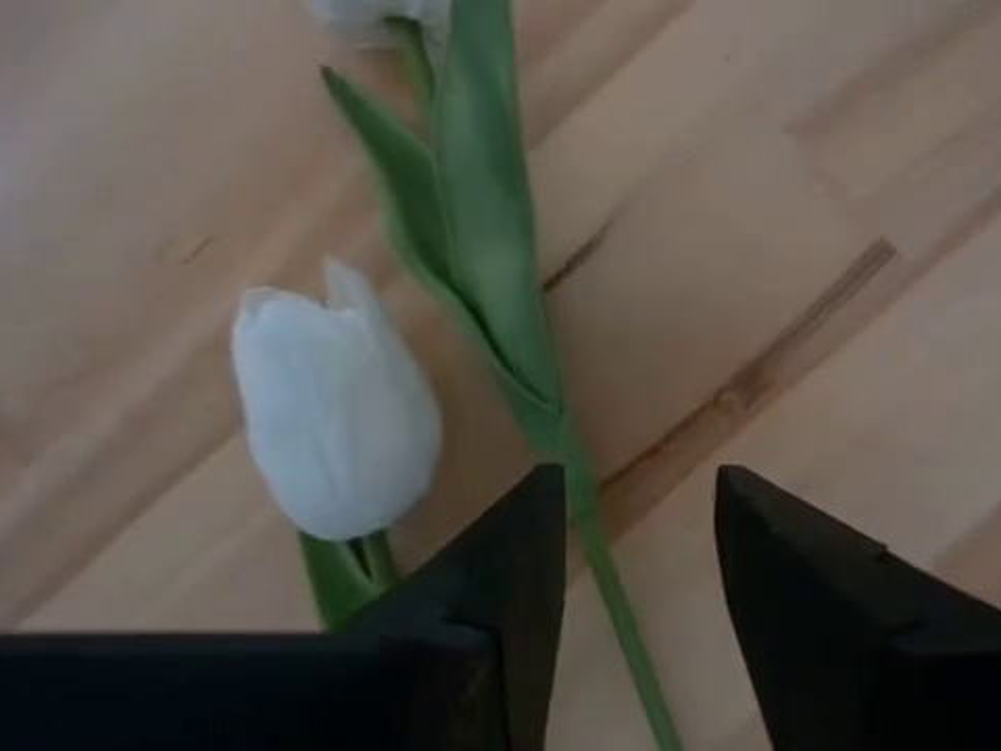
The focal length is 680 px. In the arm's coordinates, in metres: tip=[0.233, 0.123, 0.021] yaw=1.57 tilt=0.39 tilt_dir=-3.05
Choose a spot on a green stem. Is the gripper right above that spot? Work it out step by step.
Green stem: pixel (612, 595)
Spot straight below the gripper: (640, 482)
Gap right in the image ≈ -0.006 m
Gap up in the image ≈ -0.022 m
Image right, in the arm's axes = (cos(yaw), sin(yaw)) = (cos(1.57), sin(1.57)) = (0.001, 1.000)
Image up, in the arm's axes = (-sin(yaw), cos(yaw)) = (-1.000, 0.001)
Move = gap right * image right + gap up * image up = -0.006 * (0.001, 1.000) + (-0.022) * (-1.000, 0.001) = (0.022, -0.006) m
New position = tip + move = (0.233, 0.123) + (0.022, -0.006) = (0.255, 0.117) m
Length of the move = sqrt(0.022^2 + (-0.006)^2) = 0.023 m
Lined up (within 0.02 m)? 0.023 >= 0.02, so no
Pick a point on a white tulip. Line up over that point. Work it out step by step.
White tulip: pixel (336, 407)
Spot straight below the gripper: (640, 482)
Gap right in the image ≈ -0.054 m
Gap up in the image ≈ 0.015 m
Image right, in the arm's axes = (cos(yaw), sin(yaw)) = (cos(1.57), sin(1.57)) = (0.001, 1.000)
Image up, in the arm's axes = (-sin(yaw), cos(yaw)) = (-1.000, 0.001)
Move = gap right * image right + gap up * image up = -0.054 * (0.001, 1.000) + 0.015 * (-1.000, 0.001) = (-0.015, -0.054) m
New position = tip + move = (0.233, 0.123) + (-0.015, -0.054) = (0.218, 0.069) m
Length of the move = sqrt((-0.015)^2 + (-0.054)^2) = 0.056 m
Already lined up (within 0.02 m)? 0.056 >= 0.02, so no
